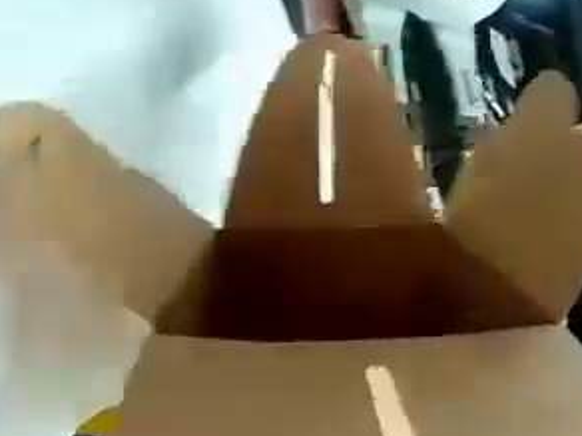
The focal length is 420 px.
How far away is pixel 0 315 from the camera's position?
103mm

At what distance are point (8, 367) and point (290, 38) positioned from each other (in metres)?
0.480

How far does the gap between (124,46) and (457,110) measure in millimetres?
187

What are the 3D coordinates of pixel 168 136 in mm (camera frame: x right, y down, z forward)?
(-65, -42, 213)

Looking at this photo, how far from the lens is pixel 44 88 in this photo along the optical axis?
0.139 m

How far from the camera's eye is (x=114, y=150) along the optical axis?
172 mm

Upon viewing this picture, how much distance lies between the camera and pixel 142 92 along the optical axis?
19.9 cm

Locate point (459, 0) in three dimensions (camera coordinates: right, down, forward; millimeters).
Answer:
(88, -119, 193)

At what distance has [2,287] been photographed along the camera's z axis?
0.348 ft

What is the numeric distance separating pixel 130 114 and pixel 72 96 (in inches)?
1.47

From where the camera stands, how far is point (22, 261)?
0.116 m

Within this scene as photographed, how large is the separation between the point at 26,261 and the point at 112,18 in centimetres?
13.2

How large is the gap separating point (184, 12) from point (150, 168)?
131 mm

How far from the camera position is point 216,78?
28.2cm

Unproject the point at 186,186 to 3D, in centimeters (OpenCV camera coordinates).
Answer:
(-5.5, -1.7, 21.7)

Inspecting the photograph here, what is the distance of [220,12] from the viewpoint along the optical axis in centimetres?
31.3

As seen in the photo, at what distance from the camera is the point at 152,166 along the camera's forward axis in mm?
195
